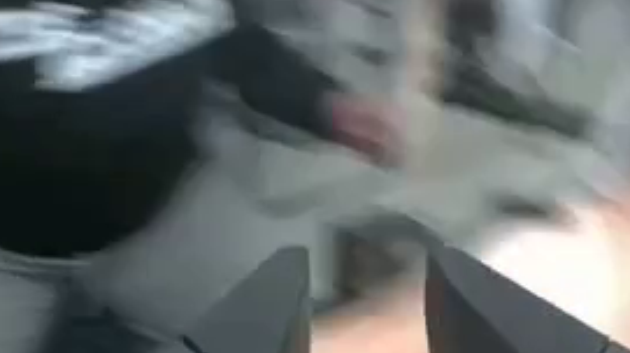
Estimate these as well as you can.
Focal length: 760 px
Q1. How far is the person at (75,70) from where the picture was taken (centimeters)? No need to be exact.
A1. 61 cm

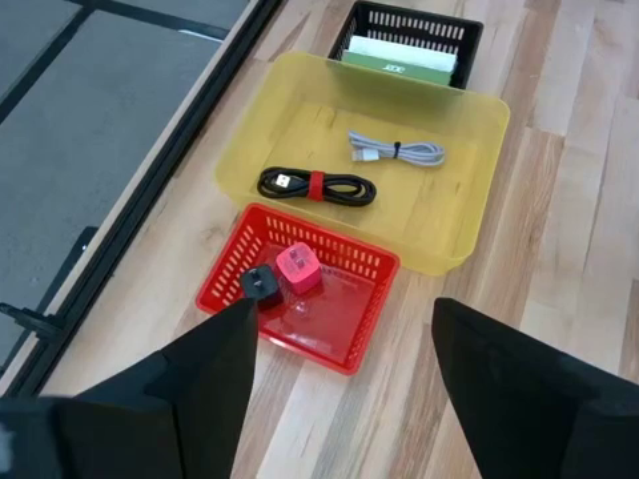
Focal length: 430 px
Q2. How far is the small red block at (296,268) from where the picture was taken (centimeters)? No need to be exact.
A2. 40 cm

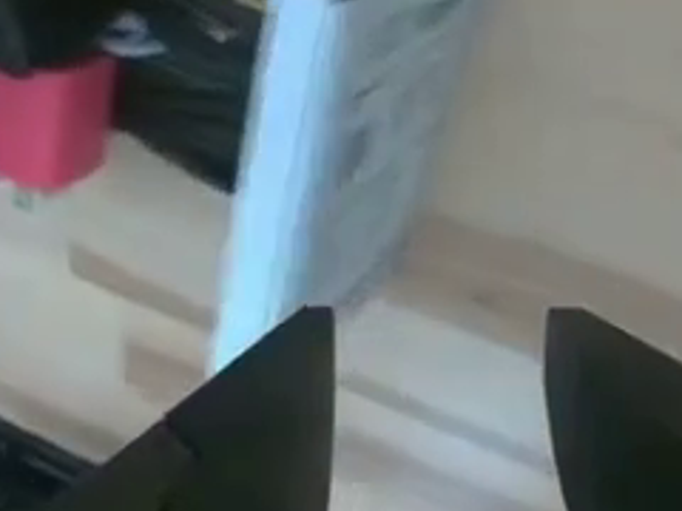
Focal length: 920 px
Q3. How far is the point at (123,308) from where the picture was taken (centimeters)? No need to be exact.
A3. 37 cm

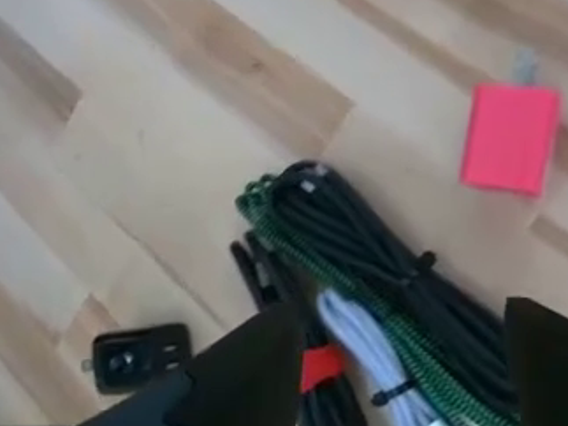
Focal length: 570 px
Q4. How far is the point at (97,280) from where the picture was taken (centimeters)? No need to be exact.
A4. 35 cm

